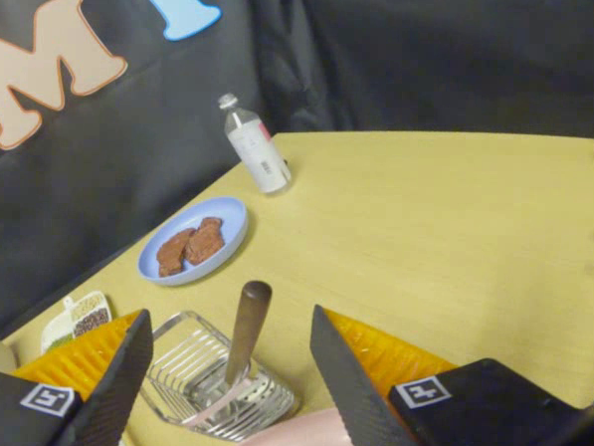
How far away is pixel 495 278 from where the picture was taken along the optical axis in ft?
0.832

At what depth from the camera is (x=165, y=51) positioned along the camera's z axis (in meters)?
0.670

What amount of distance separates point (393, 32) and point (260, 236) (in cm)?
79.2

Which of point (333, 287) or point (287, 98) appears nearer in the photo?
point (333, 287)

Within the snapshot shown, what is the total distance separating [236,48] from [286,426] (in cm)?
92.0

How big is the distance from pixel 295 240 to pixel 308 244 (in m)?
0.029

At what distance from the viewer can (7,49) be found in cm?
41.8

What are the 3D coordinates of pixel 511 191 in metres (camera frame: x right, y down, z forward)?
(0.263, -0.033, 0.328)

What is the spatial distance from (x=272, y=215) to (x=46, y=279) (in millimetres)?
616

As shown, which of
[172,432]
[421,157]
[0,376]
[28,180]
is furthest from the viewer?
[28,180]

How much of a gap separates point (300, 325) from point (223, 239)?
230mm

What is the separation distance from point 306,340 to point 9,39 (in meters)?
0.920

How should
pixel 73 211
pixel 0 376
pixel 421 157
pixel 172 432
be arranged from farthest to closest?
pixel 73 211
pixel 421 157
pixel 172 432
pixel 0 376

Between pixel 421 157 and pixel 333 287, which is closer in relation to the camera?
pixel 333 287

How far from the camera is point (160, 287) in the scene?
46.4 centimetres

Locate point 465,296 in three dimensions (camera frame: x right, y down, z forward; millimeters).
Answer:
(151, 76, 255)

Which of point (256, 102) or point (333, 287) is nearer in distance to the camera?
point (333, 287)

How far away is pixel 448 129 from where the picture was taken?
912 millimetres

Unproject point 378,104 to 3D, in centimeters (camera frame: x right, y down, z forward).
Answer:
(28.8, -44.2, 100.1)

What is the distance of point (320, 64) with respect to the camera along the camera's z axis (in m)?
0.910

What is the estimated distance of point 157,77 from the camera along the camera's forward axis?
2.230ft

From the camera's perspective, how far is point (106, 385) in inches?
2.93

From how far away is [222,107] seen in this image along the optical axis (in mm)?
474
